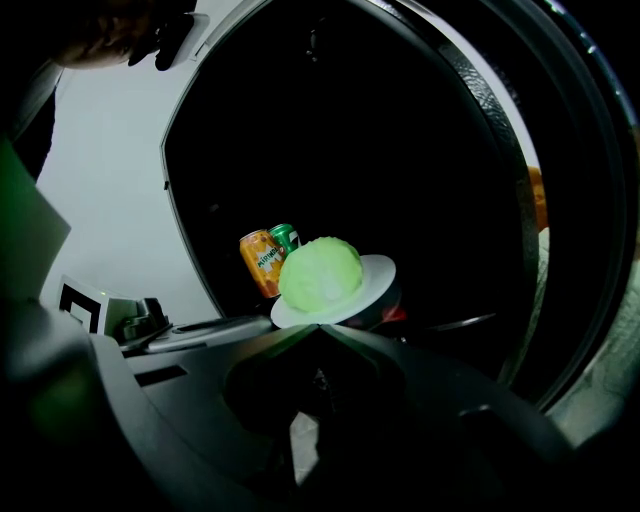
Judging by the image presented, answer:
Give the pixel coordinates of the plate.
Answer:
[377,273]

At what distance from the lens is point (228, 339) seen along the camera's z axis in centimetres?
12.6

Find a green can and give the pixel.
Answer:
[286,238]

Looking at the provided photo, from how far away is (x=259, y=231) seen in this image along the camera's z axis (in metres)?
0.241

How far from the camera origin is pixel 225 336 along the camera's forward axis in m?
0.126
